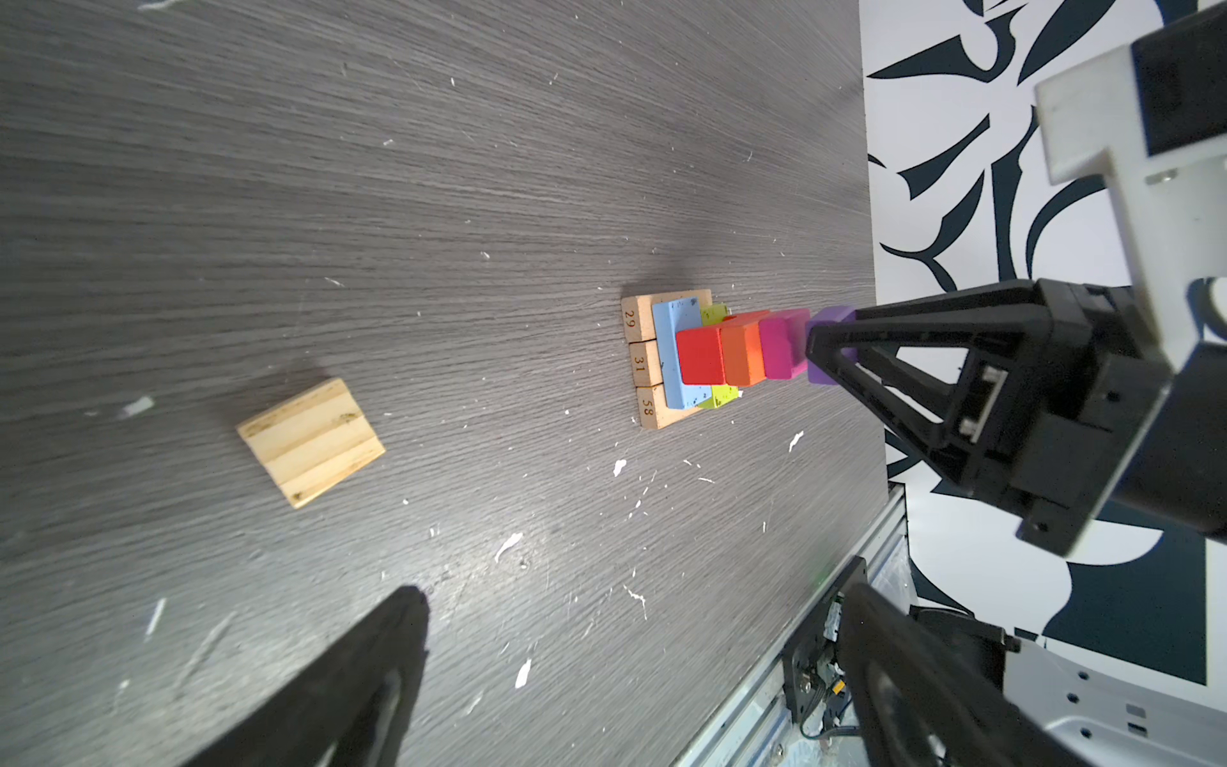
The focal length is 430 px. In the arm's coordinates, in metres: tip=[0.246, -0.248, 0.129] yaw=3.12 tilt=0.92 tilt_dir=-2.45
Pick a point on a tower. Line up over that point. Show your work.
Tower: pixel (703, 358)
Going straight down, the gripper lands at: (424, 515)
Offset right in the picture ≈ 0.127 m
Offset up in the picture ≈ 0.067 m
Picture right, in the arm's axes = (cos(yaw), sin(yaw)) = (cos(3.12), sin(3.12)) = (-1.000, 0.022)
Picture up, in the arm's axes = (-sin(yaw), cos(yaw)) = (-0.022, -1.000)
Move = offset right × picture right + offset up × picture up = 0.127 × (-1.000, 0.022) + 0.067 × (-0.022, -1.000) = (-0.128, -0.064) m
Goal = tip + move = (0.246, -0.248) + (-0.128, -0.064) = (0.118, -0.312) m
Length of the move = √((-0.128)² + (-0.064)²) = 0.143 m
Lined up before the move (within 0.02 m)? 0.143 ≥ 0.02, so no
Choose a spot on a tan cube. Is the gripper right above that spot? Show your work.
Tan cube: pixel (310, 441)
Going straight down, the gripper lands at: (424, 515)
Offset right in the picture ≈ -0.042 m
Offset up in the picture ≈ 0.031 m
Picture right, in the arm's axes = (cos(yaw), sin(yaw)) = (cos(3.12), sin(3.12)) = (-1.000, 0.022)
Picture up, in the arm's axes = (-sin(yaw), cos(yaw)) = (-0.022, -1.000)
Move = offset right × picture right + offset up × picture up = -0.042 × (-1.000, 0.022) + 0.031 × (-0.022, -1.000) = (0.041, -0.032) m
Goal = tip + move = (0.246, -0.248) + (0.041, -0.032) = (0.287, -0.280) m
Length of the move = √(0.041² + (-0.032)²) = 0.052 m
Lined up (within 0.02 m)? 0.052 ≥ 0.02, so no
